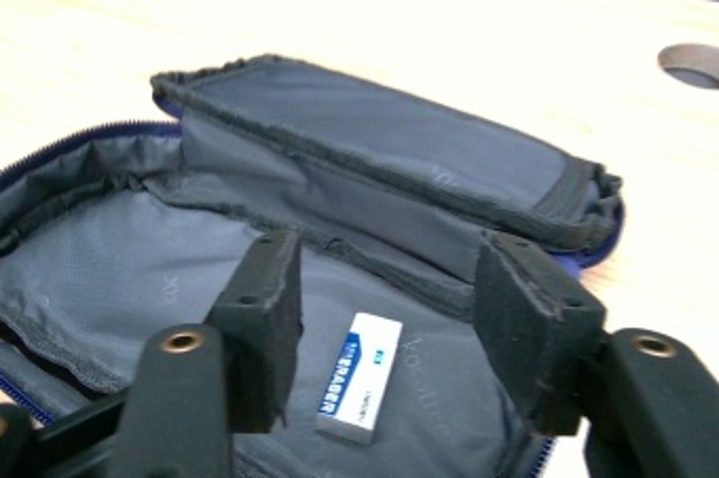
A grasp on the eraser requires a jaw opening of about 0.8 inches.
Taking its longest dimension, the eraser measures about 1.7 inches.
Looking at the pouch and the eraser, what sits nearer the lens is the eraser.
